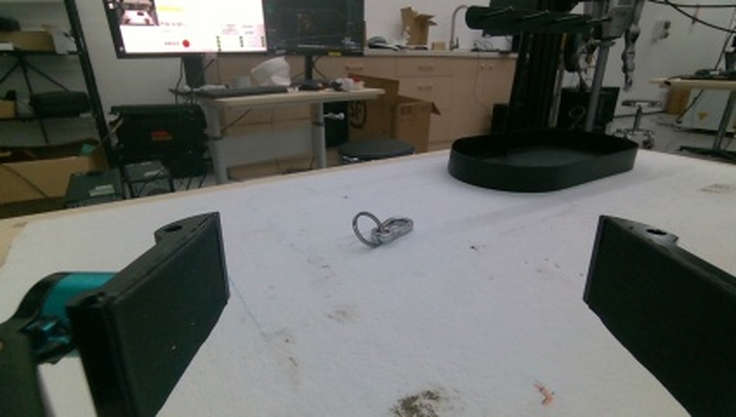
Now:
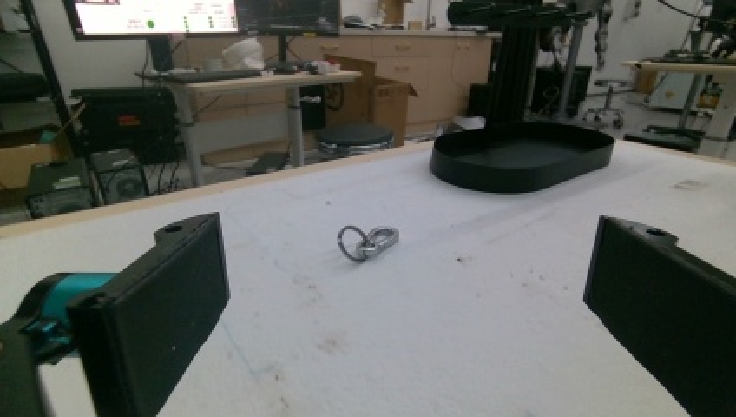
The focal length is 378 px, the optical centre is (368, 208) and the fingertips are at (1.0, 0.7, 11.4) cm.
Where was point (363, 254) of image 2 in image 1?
[378, 239]
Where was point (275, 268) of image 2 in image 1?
[291, 250]
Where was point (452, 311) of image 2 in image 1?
[463, 291]
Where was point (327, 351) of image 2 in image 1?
[337, 320]
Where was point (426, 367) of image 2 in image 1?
[434, 337]
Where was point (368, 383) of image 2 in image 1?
[376, 348]
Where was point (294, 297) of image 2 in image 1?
[307, 275]
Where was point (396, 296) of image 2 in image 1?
[408, 276]
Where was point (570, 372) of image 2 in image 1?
[582, 348]
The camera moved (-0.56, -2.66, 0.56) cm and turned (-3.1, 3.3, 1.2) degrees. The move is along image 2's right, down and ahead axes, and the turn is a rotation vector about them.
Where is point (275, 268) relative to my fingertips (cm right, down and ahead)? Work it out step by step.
Match in image 1: (291, 250)
Lens distortion: small
With the camera's turn undone = (291, 250) rotated by (3.1, -3.3, -1.2) degrees = (269, 232)
Disparity in y = 232 - 268 = -36 px
Pixels from centre = 232 - 208 = 24 px
Depth = (focal length · move down - pixels from centre · move ahead) / disparity = (378 · (-2.66) - 24 · 0.56) / (-36) = (-1005.48 - 13.44) / (-36) = -1018.92 / (-36) = 28.3 cm
Right of the camera = (x - centre x) · depth / focal length = (275 - 368) · 28.3 / 378 = -7.0 cm
Down from the camera = (y - centre y) · depth / focal length = (268 - 208) · 28.3 / 378 = 4.5 cm
Offset = (right, down, depth) - fingertips = (-7.0, 4.5, 28.3) - (1.0, 0.7, 11.4) = (-8.0, 3.8, 16.9) cm
Between the fingers? no
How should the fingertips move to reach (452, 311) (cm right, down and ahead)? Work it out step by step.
Match in image 1: (463, 291)
Lens distortion: small
With the camera's turn undone = (463, 291) rotated by (3.1, -3.3, -1.2) degrees = (441, 267)
Disparity in y = 267 - 311 = -44 px
Pixels from centre = 267 - 208 = 59 px
Depth = (focal length · move down - pixels from centre · move ahead) / disparity = (378 · (-2.66) - 59 · 0.56) / (-44) = (-1005.48 - 33.04) / (-44) = -1038.52 / (-44) = 23.6 cm
Right of the camera = (x - centre x) · depth / focal length = (452 - 368) · 23.6 / 378 = 5.2 cm
Down from the camera = (y - centre y) · depth / focal length = (311 - 208) · 23.6 / 378 = 6.4 cm
Offset = (right, down, depth) - fingertips = (5.2, 6.4, 23.6) - (1.0, 0.7, 11.4) = (4.2, 5.7, 12.2) cm
Between the fingers? no
